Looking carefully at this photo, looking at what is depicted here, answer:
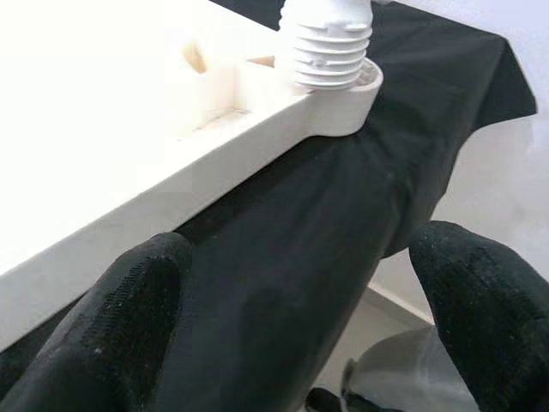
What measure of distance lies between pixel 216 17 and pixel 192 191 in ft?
0.59

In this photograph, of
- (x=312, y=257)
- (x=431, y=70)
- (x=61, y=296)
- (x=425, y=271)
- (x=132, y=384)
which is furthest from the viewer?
(x=431, y=70)

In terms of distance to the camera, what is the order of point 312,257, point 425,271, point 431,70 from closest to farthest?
point 425,271
point 312,257
point 431,70

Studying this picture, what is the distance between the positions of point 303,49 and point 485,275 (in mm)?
160

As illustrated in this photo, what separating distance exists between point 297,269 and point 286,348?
4.1 cm

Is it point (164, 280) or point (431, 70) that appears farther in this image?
point (431, 70)

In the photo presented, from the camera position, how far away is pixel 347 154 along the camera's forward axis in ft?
0.81

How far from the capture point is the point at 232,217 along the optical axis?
0.20 metres

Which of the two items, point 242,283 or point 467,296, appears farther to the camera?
point 242,283

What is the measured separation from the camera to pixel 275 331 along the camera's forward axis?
0.17m

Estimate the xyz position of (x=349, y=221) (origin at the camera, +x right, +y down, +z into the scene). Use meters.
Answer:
(0.045, 0.010, 0.217)

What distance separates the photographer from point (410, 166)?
10.22 inches

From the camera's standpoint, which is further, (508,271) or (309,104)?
(309,104)

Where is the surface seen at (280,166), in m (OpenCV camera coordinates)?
(0.002, -0.025, 0.232)

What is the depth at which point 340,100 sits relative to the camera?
0.23 meters

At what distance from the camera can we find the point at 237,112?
248 millimetres

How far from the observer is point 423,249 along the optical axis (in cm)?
9.2

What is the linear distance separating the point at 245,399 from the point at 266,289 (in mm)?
50

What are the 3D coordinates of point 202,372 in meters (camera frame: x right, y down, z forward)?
(-0.033, 0.073, 0.152)

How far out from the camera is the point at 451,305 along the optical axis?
3.23 inches

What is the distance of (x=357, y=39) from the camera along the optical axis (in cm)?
18.9

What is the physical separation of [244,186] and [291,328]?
0.09m

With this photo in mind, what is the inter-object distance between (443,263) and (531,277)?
19 millimetres
